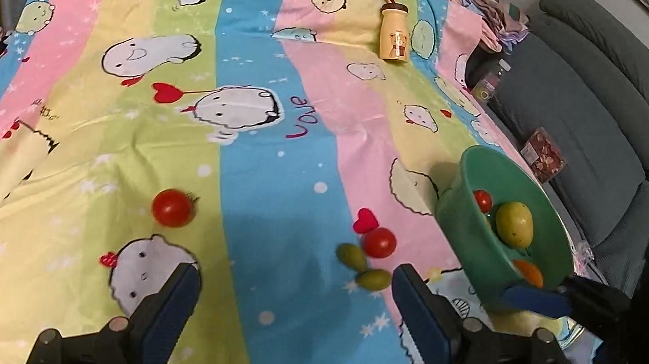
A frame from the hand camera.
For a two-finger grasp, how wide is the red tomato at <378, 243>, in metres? about 0.030 metres
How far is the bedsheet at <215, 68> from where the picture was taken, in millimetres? about 365 millimetres
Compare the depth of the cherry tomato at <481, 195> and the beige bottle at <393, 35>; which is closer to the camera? the cherry tomato
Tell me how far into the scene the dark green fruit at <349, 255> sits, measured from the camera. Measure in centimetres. about 22.6 centimetres
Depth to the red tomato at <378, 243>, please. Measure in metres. about 0.232 metres
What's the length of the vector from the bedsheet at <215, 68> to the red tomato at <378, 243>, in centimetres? about 32.2 centimetres
